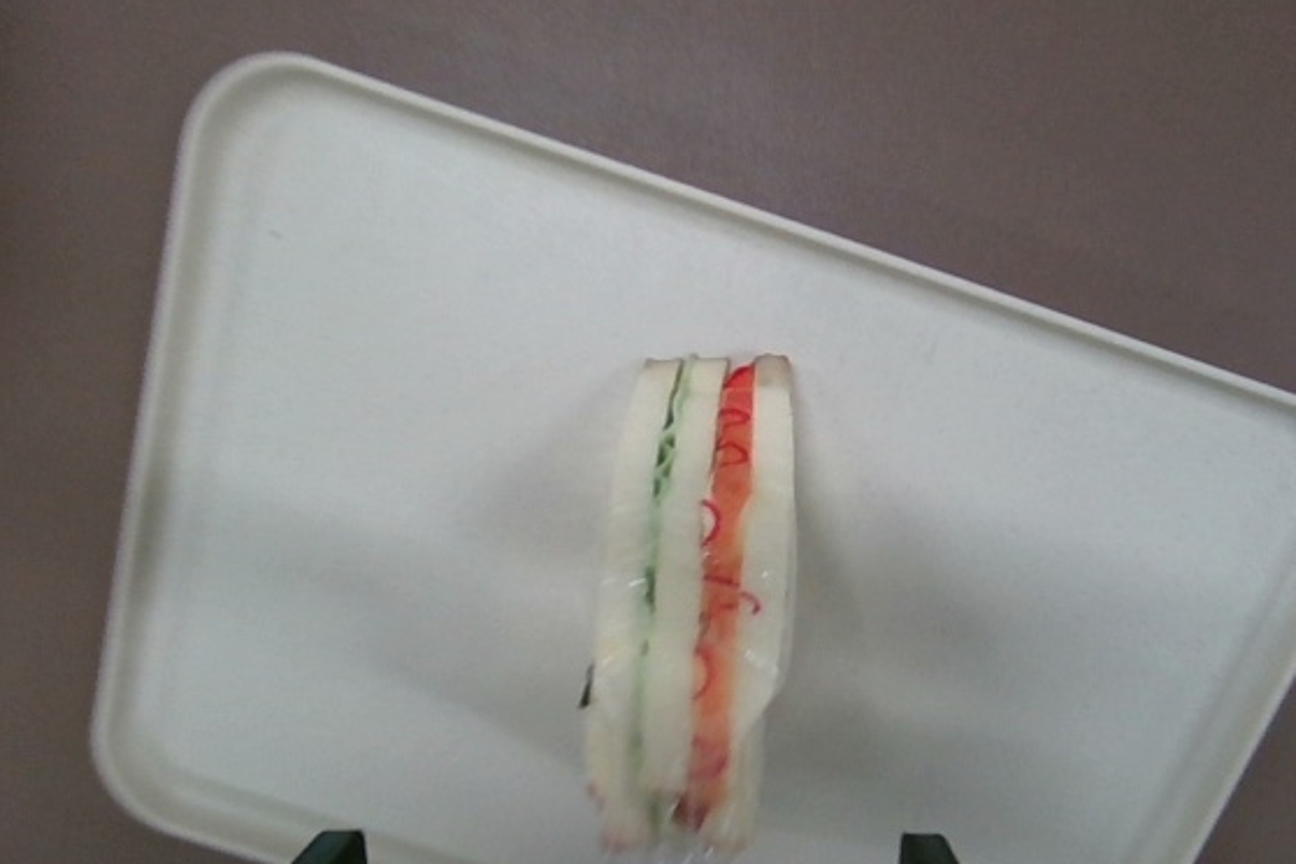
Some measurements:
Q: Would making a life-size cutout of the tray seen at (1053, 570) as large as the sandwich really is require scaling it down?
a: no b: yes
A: b
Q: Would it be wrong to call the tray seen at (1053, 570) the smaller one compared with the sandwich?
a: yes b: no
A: a
